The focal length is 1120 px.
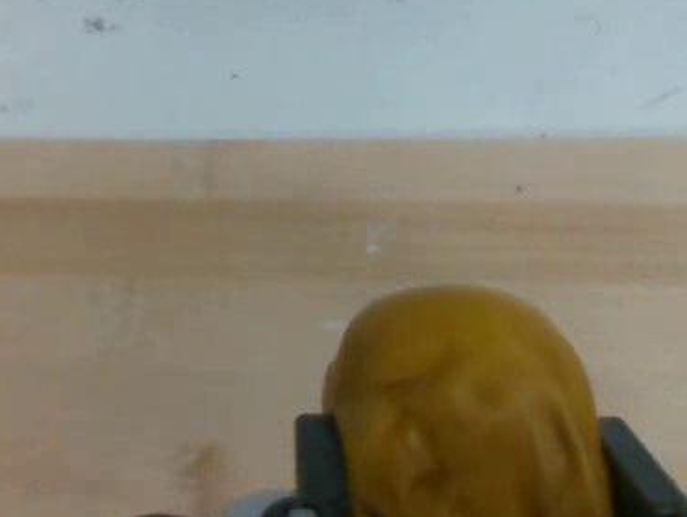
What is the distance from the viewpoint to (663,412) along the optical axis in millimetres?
300

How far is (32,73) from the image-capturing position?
1.131ft

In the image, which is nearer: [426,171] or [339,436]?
[339,436]

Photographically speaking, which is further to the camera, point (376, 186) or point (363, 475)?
point (376, 186)

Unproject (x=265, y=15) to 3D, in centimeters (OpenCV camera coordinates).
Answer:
(-2.4, -7.6, 34.9)

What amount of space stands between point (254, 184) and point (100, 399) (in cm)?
7.6

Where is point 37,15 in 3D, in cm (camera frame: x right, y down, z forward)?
(-9.7, -7.7, 35.1)

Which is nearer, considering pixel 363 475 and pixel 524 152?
pixel 363 475

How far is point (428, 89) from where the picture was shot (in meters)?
0.34

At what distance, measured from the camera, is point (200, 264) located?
31.8cm

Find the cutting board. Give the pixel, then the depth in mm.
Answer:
[56, 367], 308 mm

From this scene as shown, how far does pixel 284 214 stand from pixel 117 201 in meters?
0.05

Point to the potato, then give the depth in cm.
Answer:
[480,458], 15.6 cm

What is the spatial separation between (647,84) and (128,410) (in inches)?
6.96

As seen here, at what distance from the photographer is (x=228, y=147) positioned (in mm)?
330

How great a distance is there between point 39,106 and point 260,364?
109mm

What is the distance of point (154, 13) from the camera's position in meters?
0.35

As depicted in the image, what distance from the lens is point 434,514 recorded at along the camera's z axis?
6.07 inches

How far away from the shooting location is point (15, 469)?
11.76 inches
